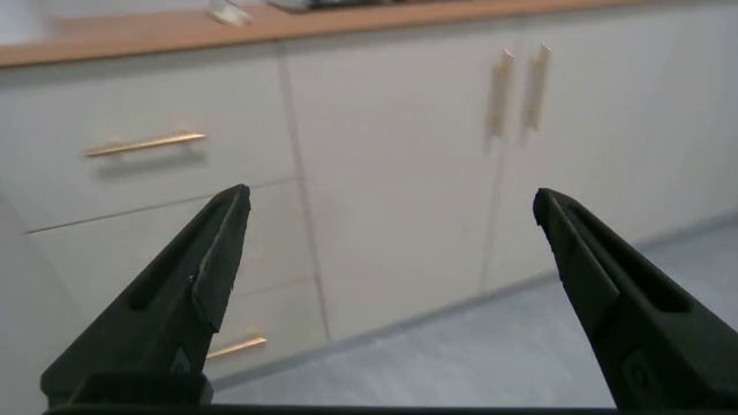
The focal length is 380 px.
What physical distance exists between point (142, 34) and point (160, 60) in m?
0.04

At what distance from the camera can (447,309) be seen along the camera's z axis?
1043 mm

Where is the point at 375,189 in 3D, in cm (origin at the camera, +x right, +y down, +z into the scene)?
(1.8, -3.4, 76.3)

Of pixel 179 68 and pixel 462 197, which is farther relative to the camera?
pixel 462 197

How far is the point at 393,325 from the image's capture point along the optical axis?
3.284 ft

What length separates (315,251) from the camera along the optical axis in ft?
2.58

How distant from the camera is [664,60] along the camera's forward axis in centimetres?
84.0

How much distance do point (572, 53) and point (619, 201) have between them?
0.56 m

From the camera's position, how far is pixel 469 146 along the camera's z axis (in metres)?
0.78

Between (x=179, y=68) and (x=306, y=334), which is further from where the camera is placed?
(x=306, y=334)

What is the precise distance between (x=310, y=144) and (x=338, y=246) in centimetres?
24.1

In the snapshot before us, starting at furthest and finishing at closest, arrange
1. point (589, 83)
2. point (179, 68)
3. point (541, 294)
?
1. point (541, 294)
2. point (589, 83)
3. point (179, 68)

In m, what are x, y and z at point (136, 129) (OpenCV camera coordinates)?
(-0.331, -0.111, 0.537)

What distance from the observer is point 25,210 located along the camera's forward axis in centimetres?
53.4

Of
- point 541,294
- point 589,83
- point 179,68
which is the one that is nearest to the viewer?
point 179,68

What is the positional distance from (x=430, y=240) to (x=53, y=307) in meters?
0.74

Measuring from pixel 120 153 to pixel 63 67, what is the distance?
0.418ft

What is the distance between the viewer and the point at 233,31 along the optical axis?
1.665 feet

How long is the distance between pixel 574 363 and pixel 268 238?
80.5 cm

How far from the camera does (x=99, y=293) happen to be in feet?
2.13

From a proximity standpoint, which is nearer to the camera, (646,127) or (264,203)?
(264,203)

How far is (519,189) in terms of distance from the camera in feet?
2.94

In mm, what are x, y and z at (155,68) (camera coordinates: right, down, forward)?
(-287, -188, 507)
